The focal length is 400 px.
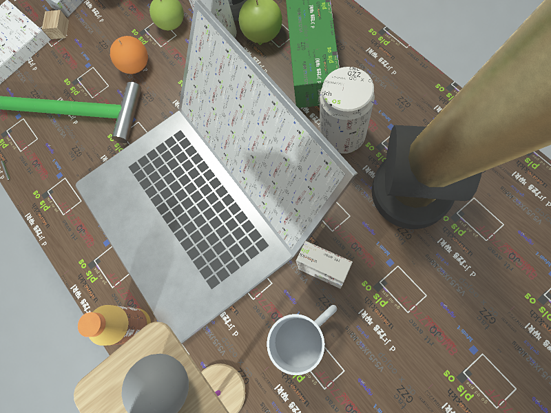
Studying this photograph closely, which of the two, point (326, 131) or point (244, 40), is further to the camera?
point (244, 40)

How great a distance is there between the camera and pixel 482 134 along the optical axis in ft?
0.916

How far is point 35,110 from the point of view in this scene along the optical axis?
74.9 cm

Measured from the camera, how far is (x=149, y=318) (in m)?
0.628

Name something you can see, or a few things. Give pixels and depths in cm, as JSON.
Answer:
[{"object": "ball", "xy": [155, 385], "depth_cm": 33.0}, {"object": "mug", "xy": [297, 342], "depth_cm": 59.2}, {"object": "box", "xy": [323, 264], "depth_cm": 54.1}]

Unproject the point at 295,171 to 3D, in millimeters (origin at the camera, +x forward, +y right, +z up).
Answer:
(536, 27, 46)

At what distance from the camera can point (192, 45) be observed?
23.91 inches

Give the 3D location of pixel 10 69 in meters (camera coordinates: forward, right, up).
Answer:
(0.793, -0.522, 0.271)

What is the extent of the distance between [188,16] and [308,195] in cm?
49.7

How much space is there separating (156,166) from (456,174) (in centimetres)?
48.6

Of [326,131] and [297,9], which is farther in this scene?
[297,9]

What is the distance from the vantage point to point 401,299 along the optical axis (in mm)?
598

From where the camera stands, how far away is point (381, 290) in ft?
1.983

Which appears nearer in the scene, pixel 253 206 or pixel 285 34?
pixel 253 206

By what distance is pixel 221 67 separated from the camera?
22.58 inches

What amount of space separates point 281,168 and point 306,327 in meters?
0.239

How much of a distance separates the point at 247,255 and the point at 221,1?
1.386 feet

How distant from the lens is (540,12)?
19.0cm
